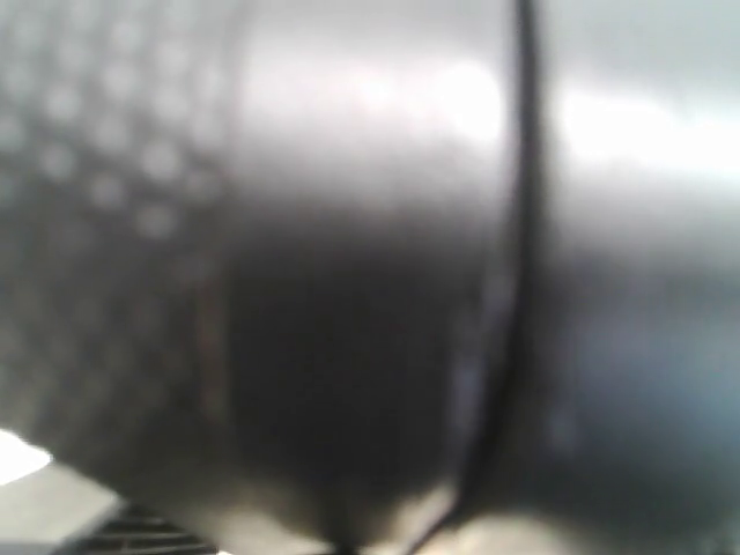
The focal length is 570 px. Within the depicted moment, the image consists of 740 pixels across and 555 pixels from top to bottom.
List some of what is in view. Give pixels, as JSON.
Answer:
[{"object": "case", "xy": [348, 231]}]

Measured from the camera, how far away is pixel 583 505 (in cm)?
5.3

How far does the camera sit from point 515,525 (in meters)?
0.055
